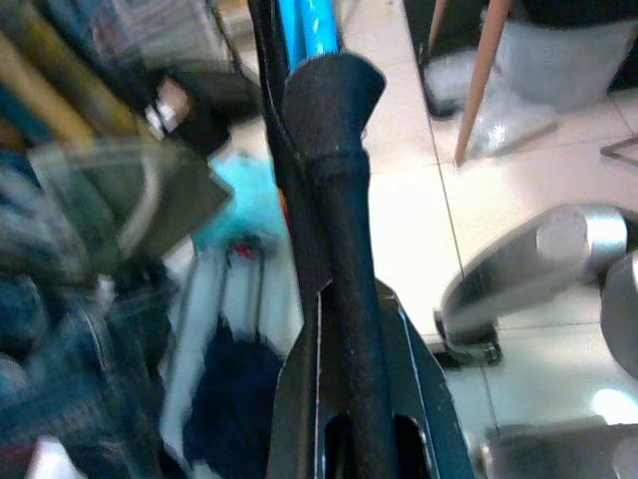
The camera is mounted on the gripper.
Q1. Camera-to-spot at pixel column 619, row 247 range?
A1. About 16.1 inches

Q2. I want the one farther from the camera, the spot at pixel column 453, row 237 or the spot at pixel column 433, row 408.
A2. The spot at pixel column 453, row 237

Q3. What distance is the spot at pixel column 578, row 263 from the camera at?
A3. About 16.6 inches

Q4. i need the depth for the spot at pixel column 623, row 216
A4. About 16.7 inches

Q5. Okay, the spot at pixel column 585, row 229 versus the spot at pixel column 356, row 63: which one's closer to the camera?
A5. The spot at pixel column 356, row 63

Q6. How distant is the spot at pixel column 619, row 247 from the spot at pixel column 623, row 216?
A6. About 1.6 inches

